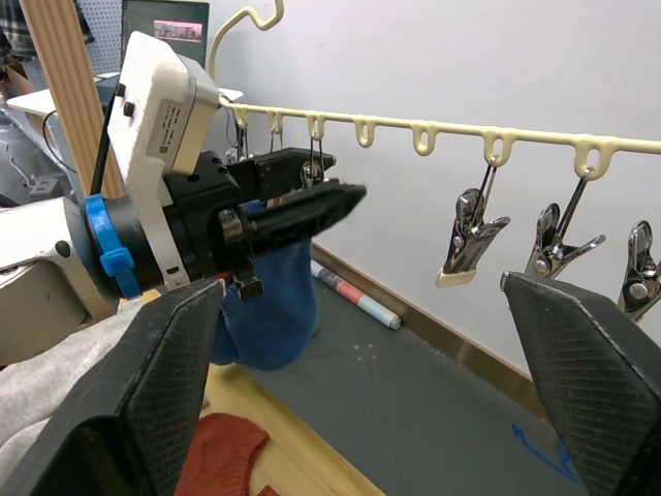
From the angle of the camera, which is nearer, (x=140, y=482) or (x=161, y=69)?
(x=140, y=482)

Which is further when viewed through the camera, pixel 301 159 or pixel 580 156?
pixel 301 159

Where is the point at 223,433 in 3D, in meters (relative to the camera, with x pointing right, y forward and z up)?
(-0.086, 0.325, -0.152)

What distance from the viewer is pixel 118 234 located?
0.179 metres

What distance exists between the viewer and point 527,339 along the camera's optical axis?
3.76 inches

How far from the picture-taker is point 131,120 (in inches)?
6.08

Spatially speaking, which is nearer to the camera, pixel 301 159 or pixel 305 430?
pixel 301 159

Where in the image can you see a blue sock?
(271, 311)

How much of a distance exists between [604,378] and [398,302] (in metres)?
1.227

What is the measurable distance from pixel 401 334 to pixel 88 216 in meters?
1.177

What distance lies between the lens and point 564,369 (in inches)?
3.14

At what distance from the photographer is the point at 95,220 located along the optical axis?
7.03 inches

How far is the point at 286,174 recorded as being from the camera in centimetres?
24.6

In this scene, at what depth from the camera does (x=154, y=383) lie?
6.5 centimetres

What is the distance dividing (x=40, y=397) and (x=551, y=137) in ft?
1.373

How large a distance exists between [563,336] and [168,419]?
7.6 centimetres

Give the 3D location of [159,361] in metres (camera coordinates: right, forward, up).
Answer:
(-0.029, 0.068, -0.019)

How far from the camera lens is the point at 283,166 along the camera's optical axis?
0.243 m
